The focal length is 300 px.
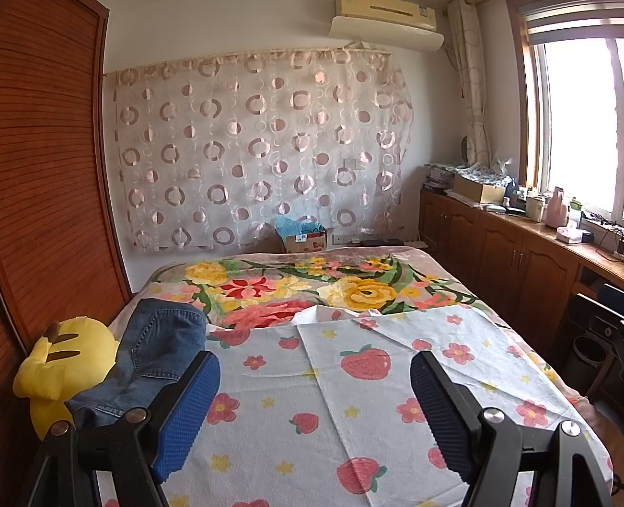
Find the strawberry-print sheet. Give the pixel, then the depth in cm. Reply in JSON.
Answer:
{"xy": [321, 438], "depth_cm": 28.8}

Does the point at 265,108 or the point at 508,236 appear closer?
the point at 508,236

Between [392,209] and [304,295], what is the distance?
1325 mm

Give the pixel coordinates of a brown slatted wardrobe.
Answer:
(33, 175)

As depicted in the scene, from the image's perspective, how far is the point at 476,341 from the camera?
0.43m

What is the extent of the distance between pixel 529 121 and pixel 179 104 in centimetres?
229.9

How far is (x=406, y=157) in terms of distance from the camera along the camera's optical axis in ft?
6.89

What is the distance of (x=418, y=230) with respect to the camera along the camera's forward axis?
2305 millimetres

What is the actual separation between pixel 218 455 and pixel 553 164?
7.150 feet

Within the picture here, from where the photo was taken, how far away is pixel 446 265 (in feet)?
6.43

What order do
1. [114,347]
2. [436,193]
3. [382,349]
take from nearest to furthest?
[382,349] < [114,347] < [436,193]

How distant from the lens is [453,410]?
0.07 m

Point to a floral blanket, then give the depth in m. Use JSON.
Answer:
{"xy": [321, 290], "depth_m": 1.184}

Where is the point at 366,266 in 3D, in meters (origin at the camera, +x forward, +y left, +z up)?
(1.397, -0.258, -0.061)

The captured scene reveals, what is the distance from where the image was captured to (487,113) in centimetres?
173.2

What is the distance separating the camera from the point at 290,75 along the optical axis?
1.78 m

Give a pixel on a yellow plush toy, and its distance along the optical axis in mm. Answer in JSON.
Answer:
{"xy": [65, 362], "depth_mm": 450}

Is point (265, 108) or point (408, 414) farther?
point (265, 108)

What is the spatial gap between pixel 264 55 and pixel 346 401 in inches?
82.43

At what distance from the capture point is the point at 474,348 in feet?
1.37

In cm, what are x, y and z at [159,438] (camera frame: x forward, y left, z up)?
(6.2, 4.2, -4.9)

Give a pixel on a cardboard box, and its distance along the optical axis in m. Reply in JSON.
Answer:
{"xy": [305, 242], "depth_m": 1.951}
